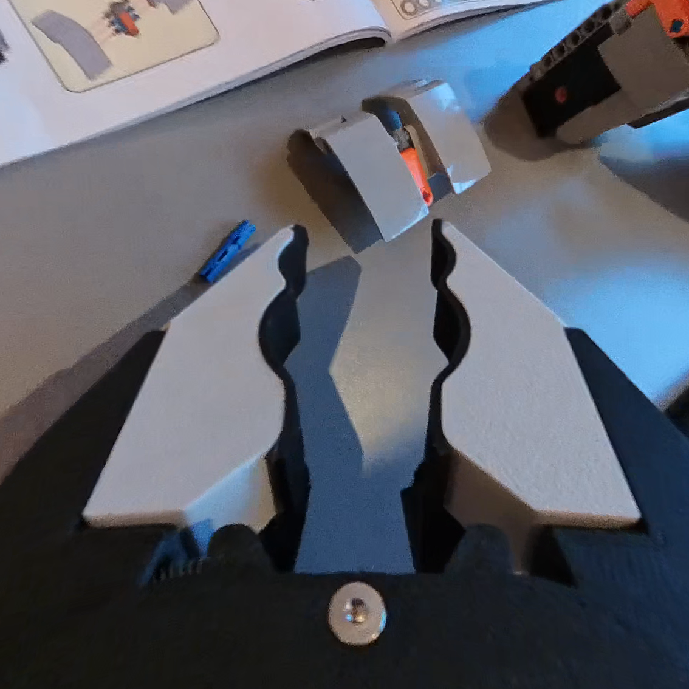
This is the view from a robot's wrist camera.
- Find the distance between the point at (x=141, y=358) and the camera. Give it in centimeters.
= 9.1
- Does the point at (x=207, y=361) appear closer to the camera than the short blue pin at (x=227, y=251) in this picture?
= Yes
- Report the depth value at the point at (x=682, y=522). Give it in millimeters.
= 63
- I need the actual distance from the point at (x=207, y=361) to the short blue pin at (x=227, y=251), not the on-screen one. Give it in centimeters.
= 7.5
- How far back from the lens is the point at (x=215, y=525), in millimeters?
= 71
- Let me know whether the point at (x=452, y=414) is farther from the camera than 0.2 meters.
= No
